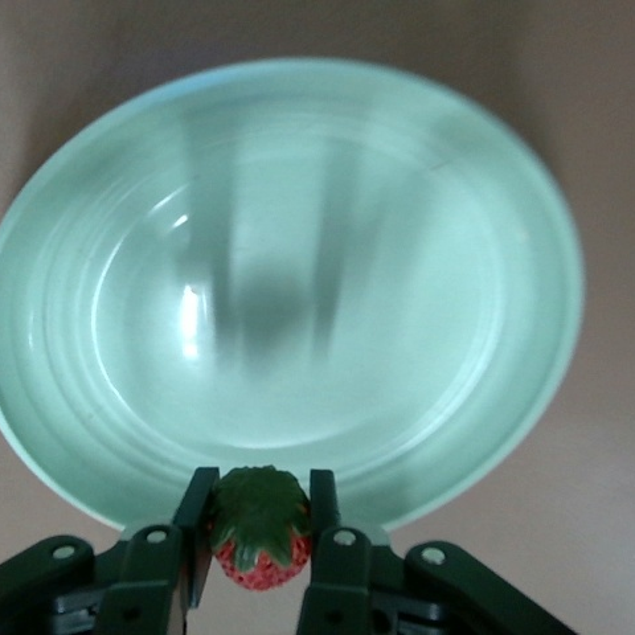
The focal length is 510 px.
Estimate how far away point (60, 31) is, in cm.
13.3
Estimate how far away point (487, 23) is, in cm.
14.5
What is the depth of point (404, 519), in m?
0.228
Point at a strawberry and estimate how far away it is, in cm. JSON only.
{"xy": [261, 528], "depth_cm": 12.8}
